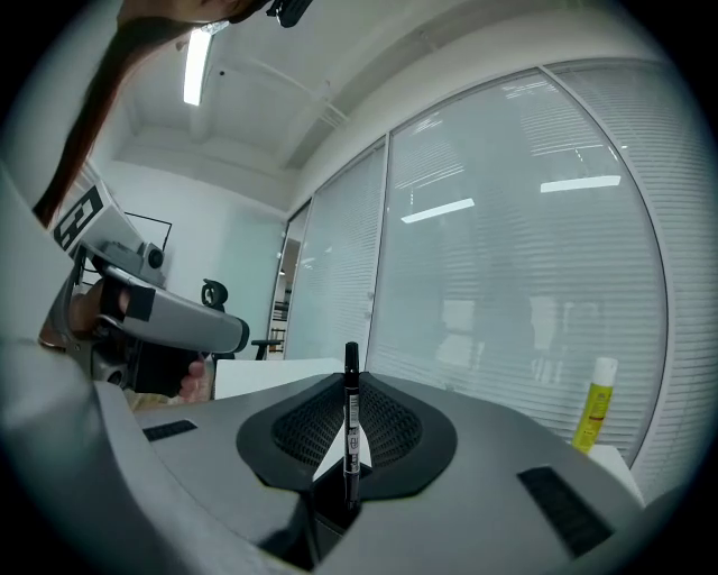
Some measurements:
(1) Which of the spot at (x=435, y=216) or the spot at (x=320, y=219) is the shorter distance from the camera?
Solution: spot at (x=435, y=216)
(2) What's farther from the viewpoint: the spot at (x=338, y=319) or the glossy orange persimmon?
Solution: not in the image
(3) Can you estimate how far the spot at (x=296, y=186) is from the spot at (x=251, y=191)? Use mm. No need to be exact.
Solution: 686
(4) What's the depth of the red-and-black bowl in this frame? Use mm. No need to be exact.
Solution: no red-and-black bowl in view
